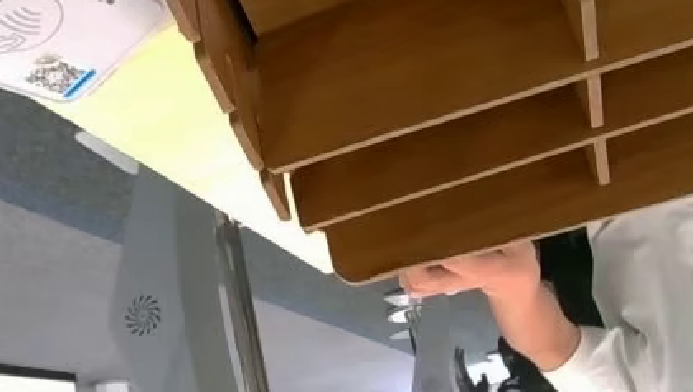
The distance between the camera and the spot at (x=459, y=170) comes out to 247 millimeters.
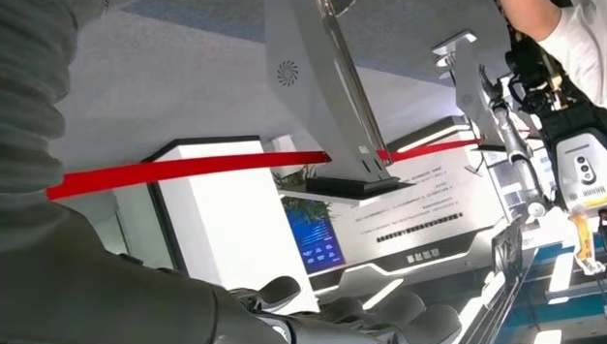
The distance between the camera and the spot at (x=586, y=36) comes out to 849 millimeters.
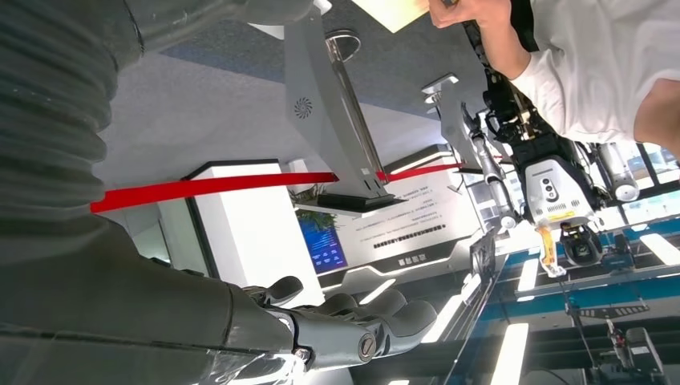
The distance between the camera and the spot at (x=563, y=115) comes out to 911 millimeters.
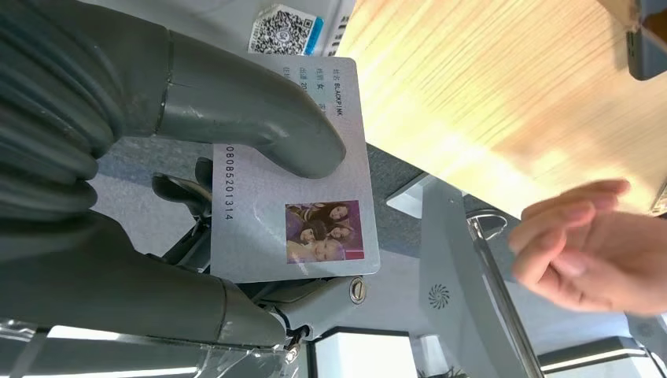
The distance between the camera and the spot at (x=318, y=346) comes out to 3370 millimeters.
